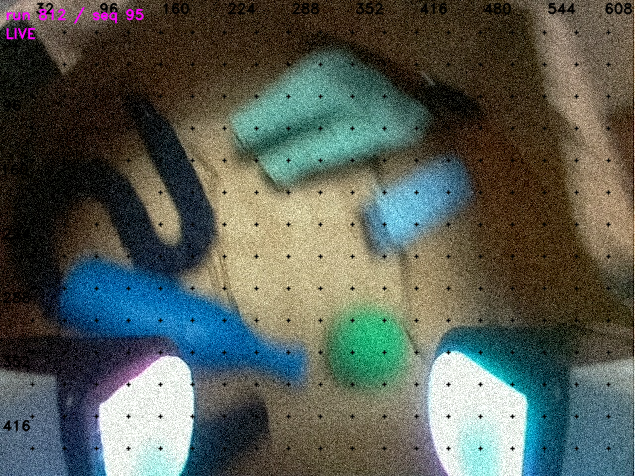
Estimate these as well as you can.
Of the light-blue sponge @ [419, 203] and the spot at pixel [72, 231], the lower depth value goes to the spot at pixel [72, 231].
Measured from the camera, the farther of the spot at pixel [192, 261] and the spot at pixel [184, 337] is the spot at pixel [192, 261].
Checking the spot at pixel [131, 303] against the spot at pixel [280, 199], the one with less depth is the spot at pixel [131, 303].
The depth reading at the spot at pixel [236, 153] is 18.1cm.
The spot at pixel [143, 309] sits 13.9cm from the camera.
